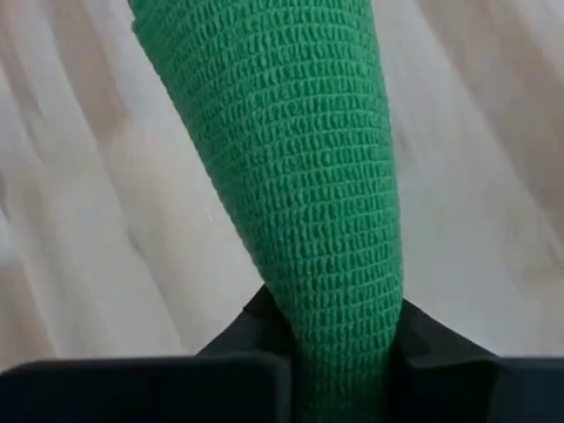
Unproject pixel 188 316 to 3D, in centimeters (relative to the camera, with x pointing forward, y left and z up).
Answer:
(19.5, 4.8, -5.4)

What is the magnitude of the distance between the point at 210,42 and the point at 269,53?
0.035 ft

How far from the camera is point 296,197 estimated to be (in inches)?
2.59

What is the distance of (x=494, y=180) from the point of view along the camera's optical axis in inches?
5.80

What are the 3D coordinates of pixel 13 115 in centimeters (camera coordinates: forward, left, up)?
(24.1, 17.0, 6.0)

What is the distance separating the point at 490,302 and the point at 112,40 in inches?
9.09

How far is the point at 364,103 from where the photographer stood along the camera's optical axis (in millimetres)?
69

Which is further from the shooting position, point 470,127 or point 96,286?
point 96,286

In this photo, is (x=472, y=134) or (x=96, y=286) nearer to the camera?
(x=472, y=134)

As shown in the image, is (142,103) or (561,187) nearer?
(561,187)

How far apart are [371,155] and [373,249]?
17 millimetres

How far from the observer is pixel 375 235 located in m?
0.07

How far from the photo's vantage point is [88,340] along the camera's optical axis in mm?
218

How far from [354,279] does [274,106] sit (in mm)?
33

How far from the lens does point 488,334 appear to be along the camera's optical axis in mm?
148

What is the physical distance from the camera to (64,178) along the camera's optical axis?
0.23 metres

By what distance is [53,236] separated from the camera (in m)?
0.23

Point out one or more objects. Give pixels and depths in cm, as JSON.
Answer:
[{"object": "bandage", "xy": [308, 176], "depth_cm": 6.5}]
